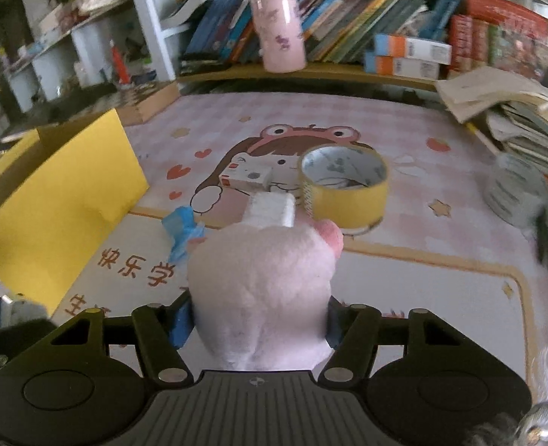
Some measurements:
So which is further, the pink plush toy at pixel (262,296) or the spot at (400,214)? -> The spot at (400,214) sits farther back.
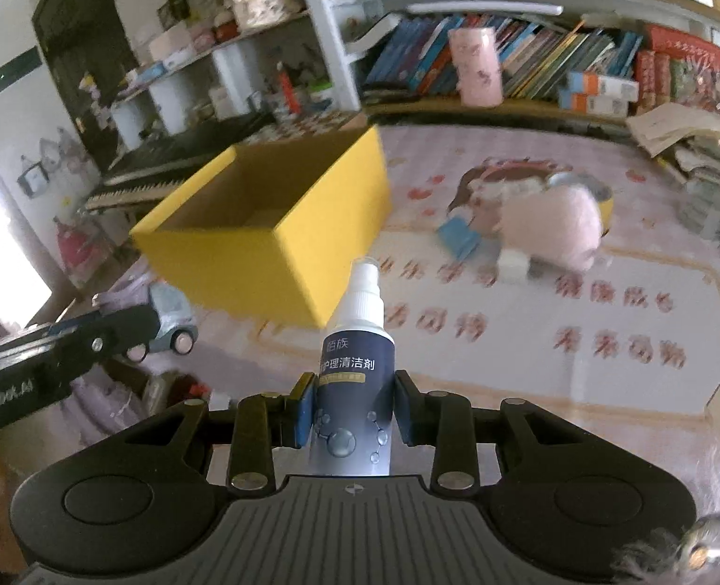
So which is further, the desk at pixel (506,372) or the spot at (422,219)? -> The spot at (422,219) sits farther back.
